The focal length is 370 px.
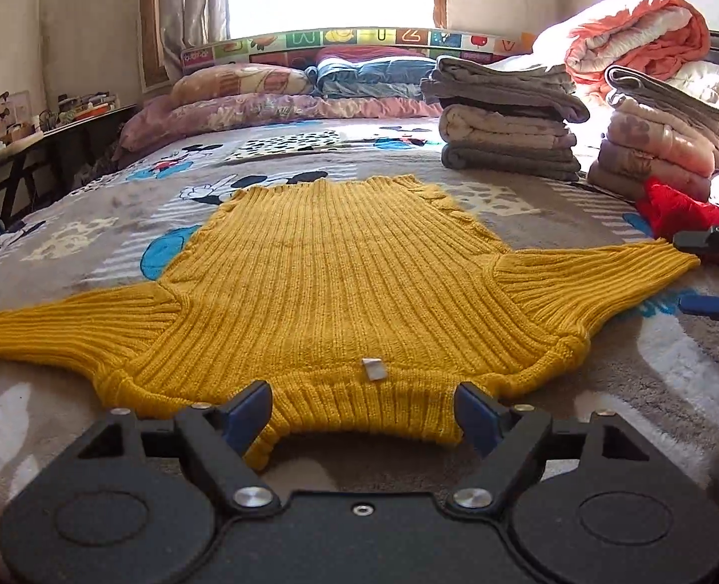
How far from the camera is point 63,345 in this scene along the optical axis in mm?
180

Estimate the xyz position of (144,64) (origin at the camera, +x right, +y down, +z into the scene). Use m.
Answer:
(-1.092, -1.163, 1.400)

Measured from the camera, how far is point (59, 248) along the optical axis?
1.148 feet

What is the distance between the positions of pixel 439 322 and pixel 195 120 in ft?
4.372

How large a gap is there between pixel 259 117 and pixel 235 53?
1.954 feet

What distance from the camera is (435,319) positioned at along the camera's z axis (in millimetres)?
212

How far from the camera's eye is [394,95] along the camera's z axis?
4.021ft

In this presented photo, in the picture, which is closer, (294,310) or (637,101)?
(294,310)

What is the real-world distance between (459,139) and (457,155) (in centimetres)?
2.9

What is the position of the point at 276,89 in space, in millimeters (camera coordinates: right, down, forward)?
(-313, -765, 1235)

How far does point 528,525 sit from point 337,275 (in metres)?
0.218

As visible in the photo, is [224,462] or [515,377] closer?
[224,462]

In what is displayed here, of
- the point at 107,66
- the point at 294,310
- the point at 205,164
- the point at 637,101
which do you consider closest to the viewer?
the point at 294,310

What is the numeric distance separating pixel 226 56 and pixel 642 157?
1.710 meters

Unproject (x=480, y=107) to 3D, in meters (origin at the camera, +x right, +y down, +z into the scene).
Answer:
(0.198, -0.304, 0.537)

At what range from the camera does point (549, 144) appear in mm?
522

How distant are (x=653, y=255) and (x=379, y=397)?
0.322 metres

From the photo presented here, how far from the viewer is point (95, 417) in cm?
15.7

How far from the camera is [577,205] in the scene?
1.406ft

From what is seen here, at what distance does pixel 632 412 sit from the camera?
6.20 inches

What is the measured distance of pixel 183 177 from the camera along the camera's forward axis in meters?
0.558

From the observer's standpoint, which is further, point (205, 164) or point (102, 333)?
point (205, 164)

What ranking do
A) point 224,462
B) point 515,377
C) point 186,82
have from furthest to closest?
1. point 186,82
2. point 515,377
3. point 224,462
